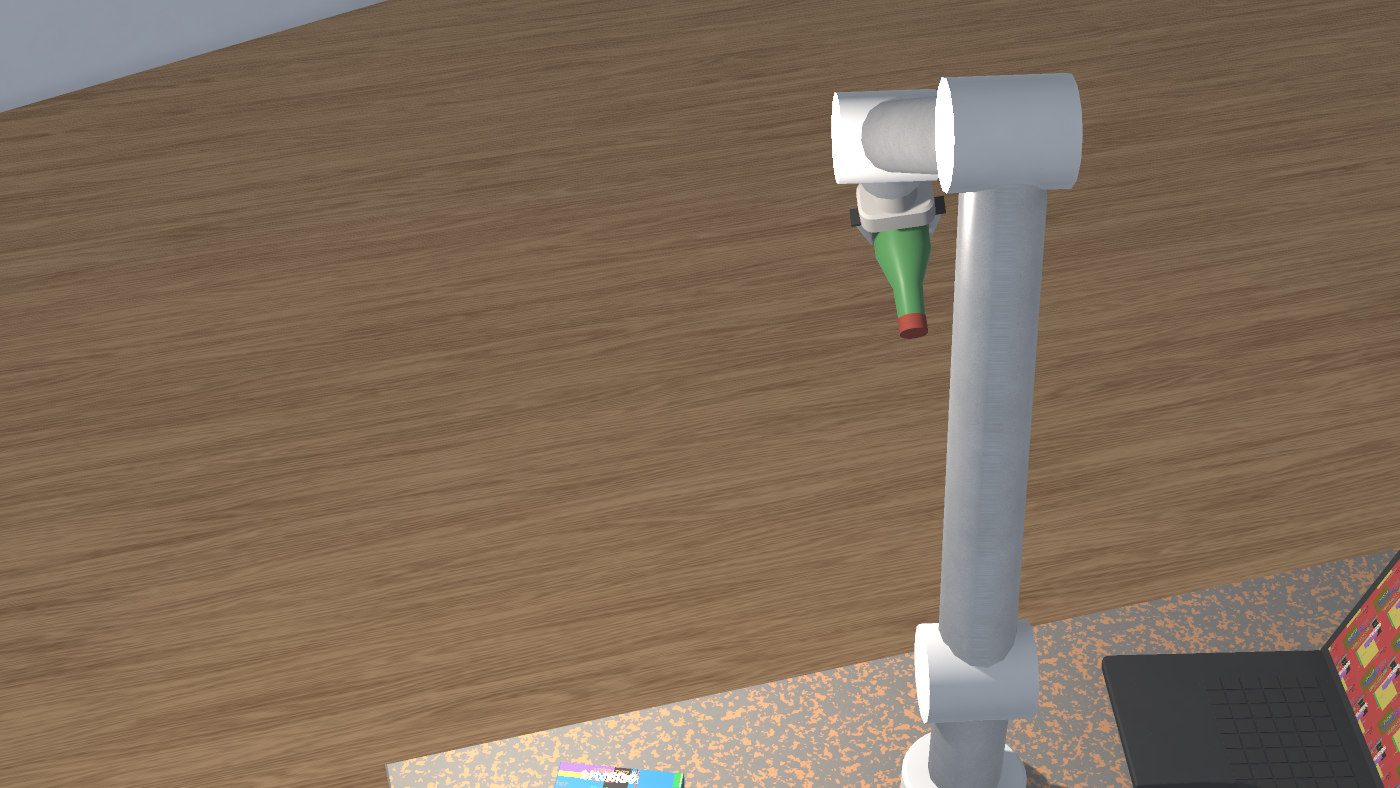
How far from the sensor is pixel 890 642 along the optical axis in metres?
3.002

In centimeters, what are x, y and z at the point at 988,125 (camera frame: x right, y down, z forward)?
(21.2, -19.7, 135.6)

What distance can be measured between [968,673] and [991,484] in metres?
0.187

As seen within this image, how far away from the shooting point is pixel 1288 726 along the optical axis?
1.781 m

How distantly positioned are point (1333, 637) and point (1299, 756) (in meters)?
0.155

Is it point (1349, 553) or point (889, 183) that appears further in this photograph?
point (1349, 553)

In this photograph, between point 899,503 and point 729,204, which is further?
point 729,204

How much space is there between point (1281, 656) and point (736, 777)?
1.863 feet

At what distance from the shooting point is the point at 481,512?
327.2cm

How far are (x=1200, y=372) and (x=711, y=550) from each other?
1.069 metres

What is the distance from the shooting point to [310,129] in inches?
172.42

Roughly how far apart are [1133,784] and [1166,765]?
38 mm

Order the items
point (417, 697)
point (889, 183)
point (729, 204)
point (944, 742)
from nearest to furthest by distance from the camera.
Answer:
point (944, 742) < point (889, 183) < point (417, 697) < point (729, 204)

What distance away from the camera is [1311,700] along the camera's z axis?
1.807 metres

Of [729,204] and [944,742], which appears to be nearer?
[944,742]

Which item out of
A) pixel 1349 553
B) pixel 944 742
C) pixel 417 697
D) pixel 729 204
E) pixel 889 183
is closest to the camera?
pixel 944 742

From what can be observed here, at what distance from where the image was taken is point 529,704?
2905 mm

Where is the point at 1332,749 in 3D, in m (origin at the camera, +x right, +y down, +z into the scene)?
(0.602, 0.338, 1.757)

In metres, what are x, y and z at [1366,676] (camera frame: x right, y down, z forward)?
(0.642, 0.272, 1.780)

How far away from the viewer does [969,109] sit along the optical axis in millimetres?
1357

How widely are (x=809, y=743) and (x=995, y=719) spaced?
0.233 m

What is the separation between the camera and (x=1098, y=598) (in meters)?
3.076

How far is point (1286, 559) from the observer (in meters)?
3.145
